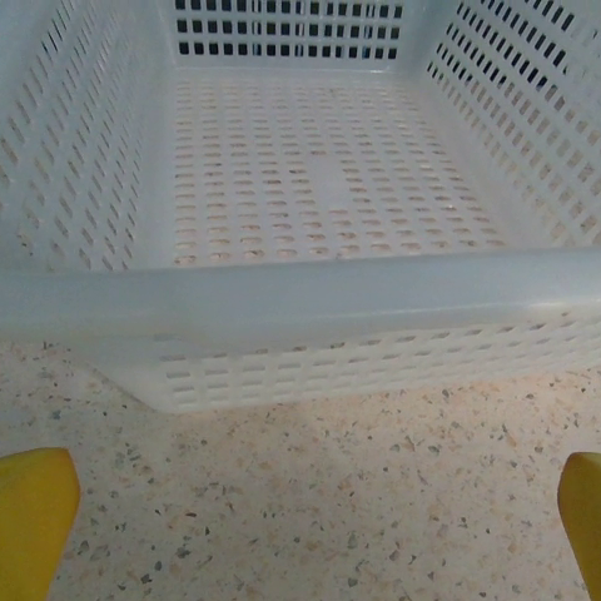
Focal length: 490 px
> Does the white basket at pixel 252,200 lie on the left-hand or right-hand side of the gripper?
Left
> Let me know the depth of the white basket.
26.0 cm
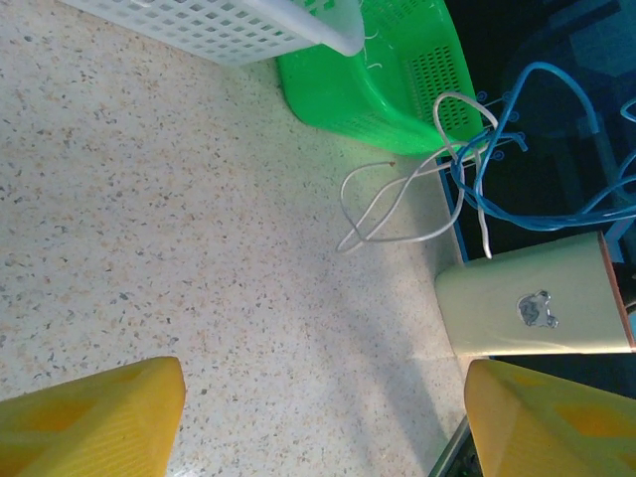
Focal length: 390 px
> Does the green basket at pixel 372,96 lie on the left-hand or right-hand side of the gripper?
Right
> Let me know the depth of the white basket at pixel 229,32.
24.1 cm
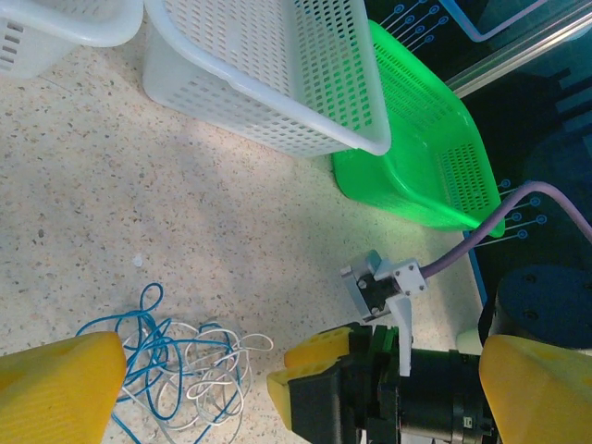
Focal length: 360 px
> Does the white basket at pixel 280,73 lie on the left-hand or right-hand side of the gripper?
Left
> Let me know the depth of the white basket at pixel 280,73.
45.7 cm
